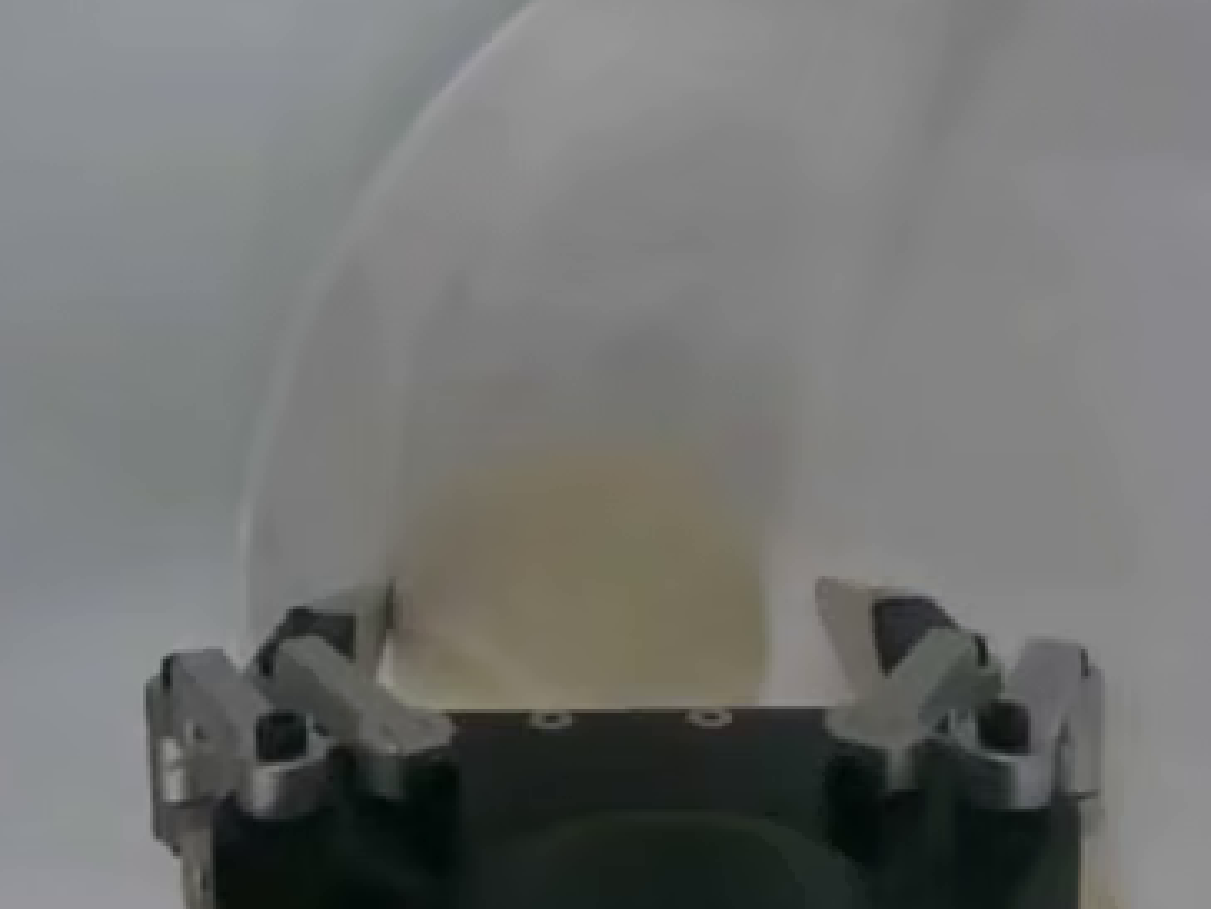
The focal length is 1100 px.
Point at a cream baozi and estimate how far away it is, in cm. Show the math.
Location: (580, 557)
Edges: (397, 576), (760, 576)
Span in pixels = 760 − 397 = 363 px
Real span ≈ 8.1 cm
Depth = focal length × real span / span in pixels = 1100 × 8.1 / 363 = 24.5 cm
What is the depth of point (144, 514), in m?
0.227
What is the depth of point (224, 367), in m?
0.227
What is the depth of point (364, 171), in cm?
22.7
